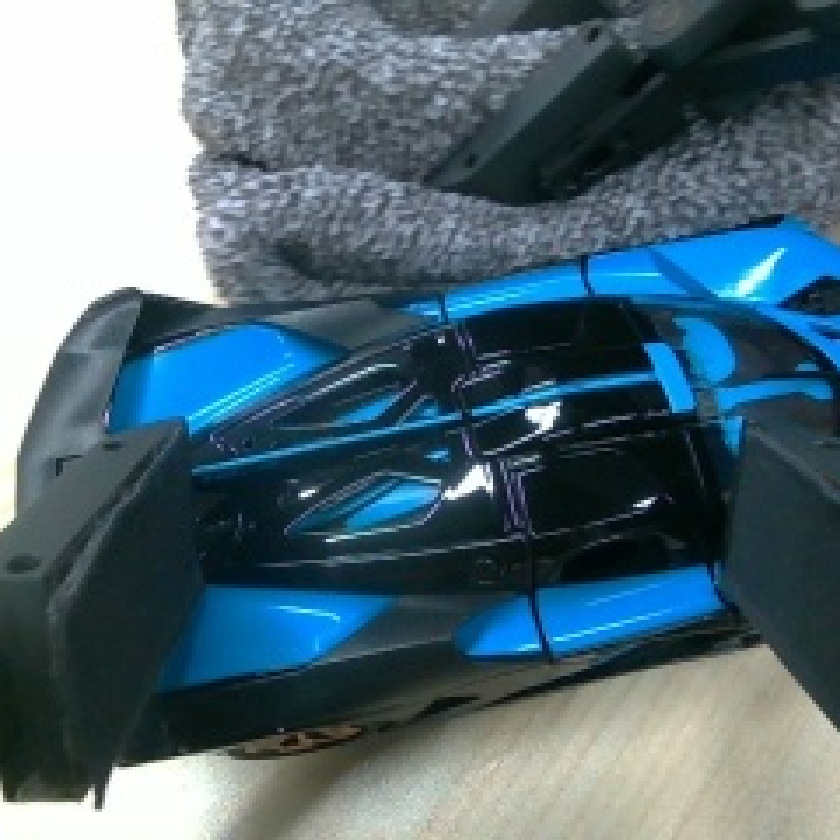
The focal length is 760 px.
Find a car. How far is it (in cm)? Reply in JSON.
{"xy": [463, 446], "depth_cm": 10.7}
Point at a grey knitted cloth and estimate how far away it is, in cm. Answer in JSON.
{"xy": [341, 89], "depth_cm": 12.8}
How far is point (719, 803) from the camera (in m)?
0.11
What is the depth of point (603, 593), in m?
0.10
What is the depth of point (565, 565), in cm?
10.3
